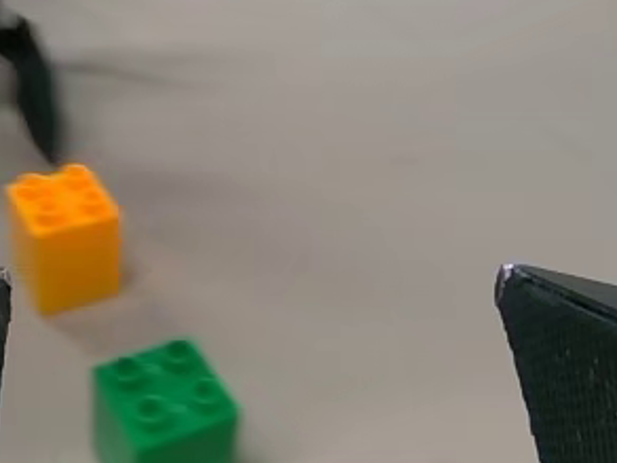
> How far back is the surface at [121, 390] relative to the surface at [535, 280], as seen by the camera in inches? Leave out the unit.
4.5
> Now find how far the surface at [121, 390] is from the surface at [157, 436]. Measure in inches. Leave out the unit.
0.7
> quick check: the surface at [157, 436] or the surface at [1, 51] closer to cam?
surface at [157, 436]
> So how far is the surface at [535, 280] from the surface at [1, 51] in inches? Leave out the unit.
12.4
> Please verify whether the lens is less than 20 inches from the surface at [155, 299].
Yes.
